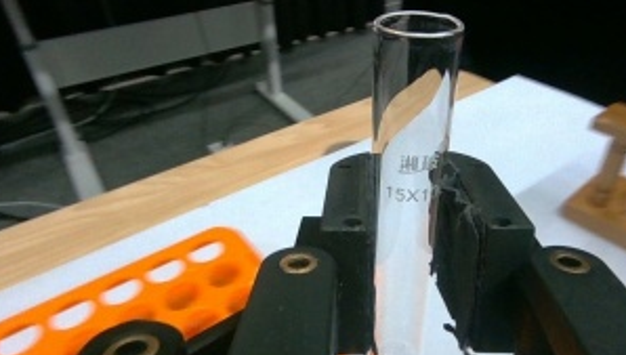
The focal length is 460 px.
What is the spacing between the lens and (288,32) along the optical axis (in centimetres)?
229.2

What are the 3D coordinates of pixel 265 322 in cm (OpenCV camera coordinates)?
(-0.6, 1.9, 6.0)

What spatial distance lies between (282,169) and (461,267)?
1.189 ft

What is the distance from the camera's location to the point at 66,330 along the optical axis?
0.725 feet

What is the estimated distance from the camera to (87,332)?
0.219 m

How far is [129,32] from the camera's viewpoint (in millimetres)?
1562

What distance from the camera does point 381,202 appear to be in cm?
7.8

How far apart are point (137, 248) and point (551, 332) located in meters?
0.316

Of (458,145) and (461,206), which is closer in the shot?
(461,206)

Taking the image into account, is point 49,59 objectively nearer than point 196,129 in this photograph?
Yes

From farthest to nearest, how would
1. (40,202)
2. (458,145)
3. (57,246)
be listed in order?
(40,202) > (458,145) > (57,246)

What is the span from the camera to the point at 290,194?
0.373 m

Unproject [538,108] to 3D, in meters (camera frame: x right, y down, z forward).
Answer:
(0.243, -0.075, 0.467)

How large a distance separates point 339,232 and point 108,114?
1983 mm

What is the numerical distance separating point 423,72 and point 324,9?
241.4 centimetres

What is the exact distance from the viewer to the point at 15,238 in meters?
0.381

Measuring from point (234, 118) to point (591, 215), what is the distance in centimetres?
159.1

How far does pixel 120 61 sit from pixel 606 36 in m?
1.435

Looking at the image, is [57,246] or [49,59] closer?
[57,246]

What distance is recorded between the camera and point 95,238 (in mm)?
374

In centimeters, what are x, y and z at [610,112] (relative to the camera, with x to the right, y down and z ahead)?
(19.6, -4.3, 28.0)

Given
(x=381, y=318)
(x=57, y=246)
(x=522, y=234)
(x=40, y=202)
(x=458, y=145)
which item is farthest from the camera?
(x=40, y=202)

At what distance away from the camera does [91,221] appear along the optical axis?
0.392m
